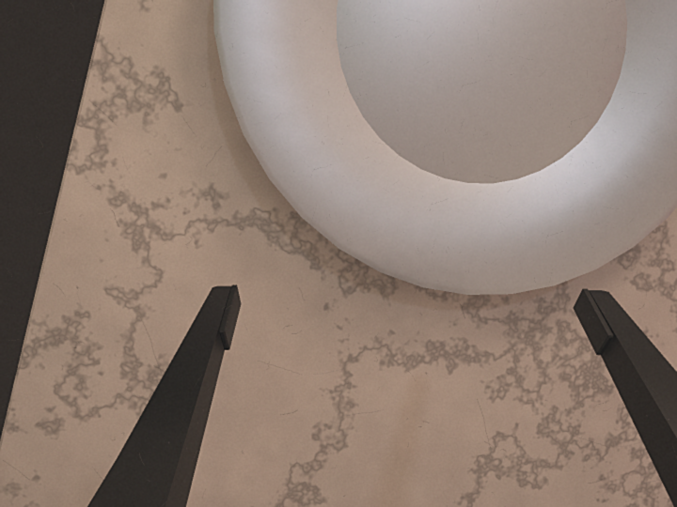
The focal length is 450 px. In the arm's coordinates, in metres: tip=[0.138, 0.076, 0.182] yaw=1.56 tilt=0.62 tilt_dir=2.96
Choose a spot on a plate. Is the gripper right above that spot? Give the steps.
Plate: at (463, 129)
Spot straight below the gripper: (363, 262)
Gap right in the image: about 0.047 m
Gap up in the image: about 0.067 m
Image right, in the arm's axes = (cos(yaw), sin(yaw)) = (cos(1.56), sin(1.56)) = (0.011, 1.000)
Image up, in the arm's axes = (-sin(yaw), cos(yaw)) = (-1.000, 0.011)
Move = gap right * image right + gap up * image up = 0.047 * (0.011, 1.000) + 0.067 * (-1.000, 0.011) = (-0.066, 0.048) m
Target = tip + move = (0.138, 0.076) + (-0.066, 0.048) = (0.072, 0.124) m
Length of the move = sqrt((-0.066)^2 + 0.048^2) = 0.082 m
Lined up (within 0.02 m)? 0.082 >= 0.02, so no
